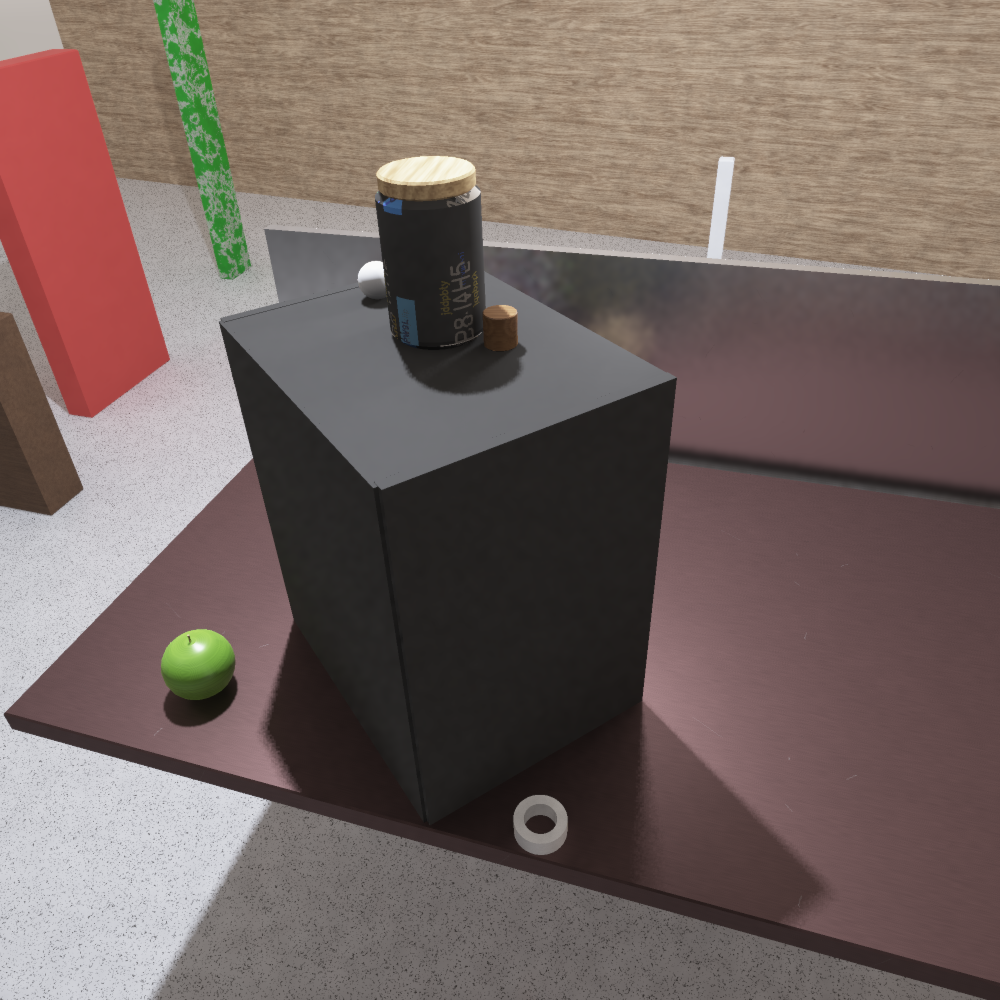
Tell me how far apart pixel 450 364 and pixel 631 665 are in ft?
1.239

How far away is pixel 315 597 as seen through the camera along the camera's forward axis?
875 millimetres

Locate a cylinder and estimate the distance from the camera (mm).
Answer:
[500, 328], 718 mm

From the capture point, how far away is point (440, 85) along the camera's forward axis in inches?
167.11

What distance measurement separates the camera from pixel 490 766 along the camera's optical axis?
81.7cm

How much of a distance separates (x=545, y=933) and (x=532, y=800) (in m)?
0.803

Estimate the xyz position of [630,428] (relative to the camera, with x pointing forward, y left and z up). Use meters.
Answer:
(0.681, -0.107, 0.059)

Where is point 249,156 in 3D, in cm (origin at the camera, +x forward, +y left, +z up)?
(498.4, 151.0, 207.0)

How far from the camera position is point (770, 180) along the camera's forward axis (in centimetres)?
383.7

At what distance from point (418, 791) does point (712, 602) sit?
45.8 centimetres

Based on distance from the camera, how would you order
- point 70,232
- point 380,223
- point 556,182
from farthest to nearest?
point 556,182, point 70,232, point 380,223

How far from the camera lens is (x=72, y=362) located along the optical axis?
2829mm

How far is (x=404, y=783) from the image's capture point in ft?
2.703

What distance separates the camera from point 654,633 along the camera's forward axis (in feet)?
3.298

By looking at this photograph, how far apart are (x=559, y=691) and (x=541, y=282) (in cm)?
64.4

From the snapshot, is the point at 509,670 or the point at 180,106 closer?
the point at 509,670

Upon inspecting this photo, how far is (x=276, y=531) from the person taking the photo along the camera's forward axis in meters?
0.932

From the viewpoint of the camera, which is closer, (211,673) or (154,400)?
(211,673)
